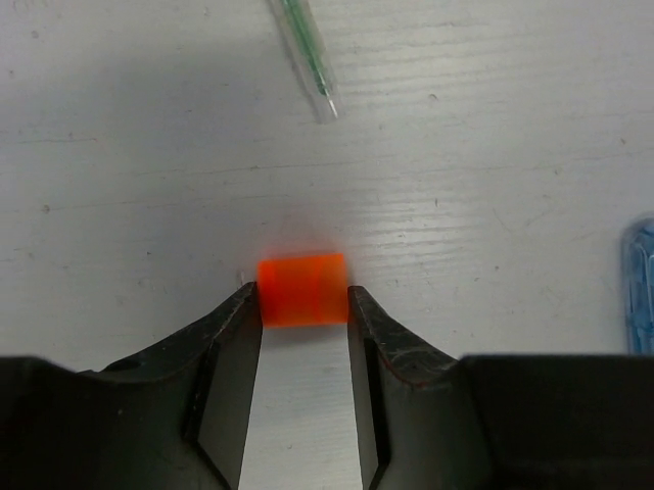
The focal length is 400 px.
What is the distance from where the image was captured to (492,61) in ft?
0.421

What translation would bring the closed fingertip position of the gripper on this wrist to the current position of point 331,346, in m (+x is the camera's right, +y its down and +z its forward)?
(0.010, 0.022, 0.011)

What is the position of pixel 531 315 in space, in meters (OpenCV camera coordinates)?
(0.087, 0.028, 0.163)

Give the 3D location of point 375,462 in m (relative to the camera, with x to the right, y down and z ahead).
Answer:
(0.011, 0.041, 0.076)

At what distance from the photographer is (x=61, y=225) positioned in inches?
5.36

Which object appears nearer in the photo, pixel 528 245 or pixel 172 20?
pixel 172 20

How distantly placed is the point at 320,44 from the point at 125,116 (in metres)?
0.065

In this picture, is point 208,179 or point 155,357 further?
point 208,179

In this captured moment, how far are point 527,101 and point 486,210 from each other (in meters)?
0.039

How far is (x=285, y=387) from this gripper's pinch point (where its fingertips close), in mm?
45

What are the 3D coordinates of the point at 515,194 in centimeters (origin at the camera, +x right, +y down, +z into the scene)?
(7.1, -2.0, 14.4)

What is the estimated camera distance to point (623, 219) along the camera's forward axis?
0.151 m

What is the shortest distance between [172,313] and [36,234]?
0.175 ft

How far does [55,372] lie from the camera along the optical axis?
4.0 centimetres

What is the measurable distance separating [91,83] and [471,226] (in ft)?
0.445

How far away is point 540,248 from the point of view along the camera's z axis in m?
0.153

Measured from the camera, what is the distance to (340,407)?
0.172 meters

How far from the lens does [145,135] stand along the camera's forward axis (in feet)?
0.421

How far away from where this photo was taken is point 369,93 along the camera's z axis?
0.129 metres

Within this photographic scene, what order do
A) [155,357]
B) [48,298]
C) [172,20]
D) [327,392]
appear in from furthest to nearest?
[327,392], [48,298], [172,20], [155,357]

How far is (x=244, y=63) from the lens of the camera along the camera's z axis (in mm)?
123

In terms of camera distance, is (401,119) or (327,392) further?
(327,392)

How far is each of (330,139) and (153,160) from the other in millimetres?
59

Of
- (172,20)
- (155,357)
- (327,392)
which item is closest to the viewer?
(155,357)

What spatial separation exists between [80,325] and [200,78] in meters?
0.101

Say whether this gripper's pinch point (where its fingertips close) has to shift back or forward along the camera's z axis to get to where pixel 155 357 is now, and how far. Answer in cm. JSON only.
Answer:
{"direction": "back", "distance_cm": 6.9}

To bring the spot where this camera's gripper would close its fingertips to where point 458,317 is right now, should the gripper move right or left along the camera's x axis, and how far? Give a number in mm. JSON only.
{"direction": "right", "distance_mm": 61}
